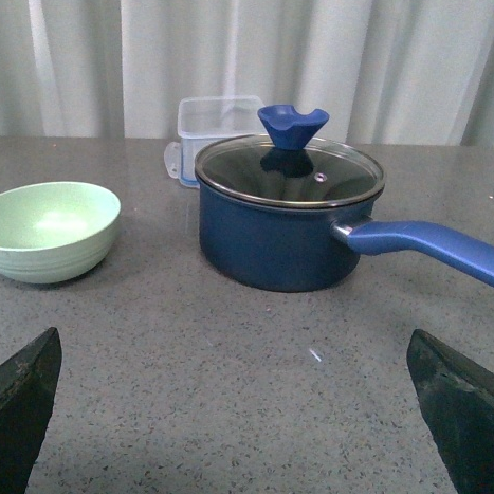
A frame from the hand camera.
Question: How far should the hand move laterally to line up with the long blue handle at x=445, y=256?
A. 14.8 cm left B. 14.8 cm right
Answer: B. 14.8 cm right

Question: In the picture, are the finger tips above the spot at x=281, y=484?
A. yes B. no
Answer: A. yes

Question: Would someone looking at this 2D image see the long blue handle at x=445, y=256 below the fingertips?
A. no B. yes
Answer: A. no

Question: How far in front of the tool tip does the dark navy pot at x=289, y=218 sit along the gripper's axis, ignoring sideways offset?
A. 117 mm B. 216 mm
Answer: B. 216 mm

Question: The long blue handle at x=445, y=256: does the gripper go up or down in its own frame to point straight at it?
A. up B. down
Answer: B. down

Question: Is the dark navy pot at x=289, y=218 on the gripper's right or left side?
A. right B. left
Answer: A. right

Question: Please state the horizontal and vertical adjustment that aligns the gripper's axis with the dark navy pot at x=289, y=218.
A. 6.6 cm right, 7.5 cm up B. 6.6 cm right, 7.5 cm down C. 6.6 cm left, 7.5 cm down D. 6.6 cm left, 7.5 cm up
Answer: B. 6.6 cm right, 7.5 cm down

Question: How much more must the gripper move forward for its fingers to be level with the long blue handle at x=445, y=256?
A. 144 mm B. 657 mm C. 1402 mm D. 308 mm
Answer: A. 144 mm

